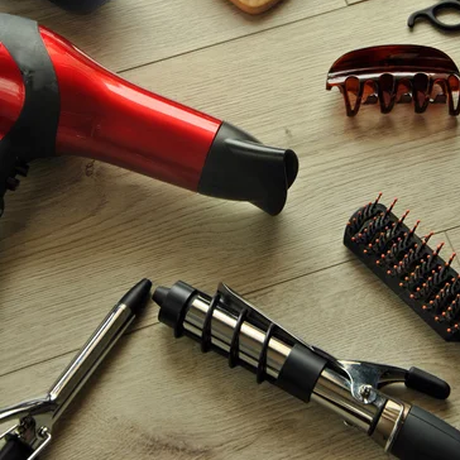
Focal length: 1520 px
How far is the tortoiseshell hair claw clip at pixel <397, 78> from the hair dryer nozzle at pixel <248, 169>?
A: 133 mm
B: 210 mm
A
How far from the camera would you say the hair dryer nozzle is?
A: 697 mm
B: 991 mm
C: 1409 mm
B
